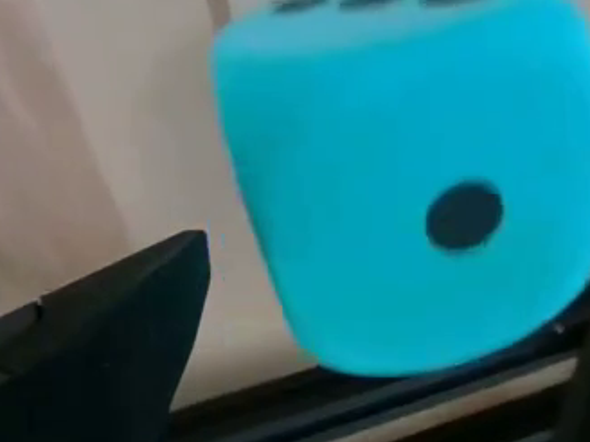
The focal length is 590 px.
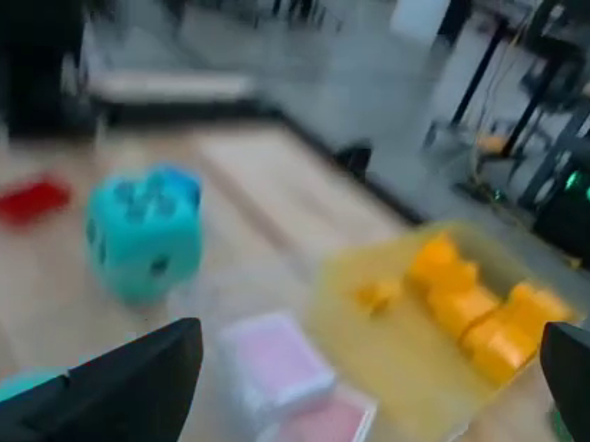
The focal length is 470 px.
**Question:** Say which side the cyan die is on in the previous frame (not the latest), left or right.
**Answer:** right

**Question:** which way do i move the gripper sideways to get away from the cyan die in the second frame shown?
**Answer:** right

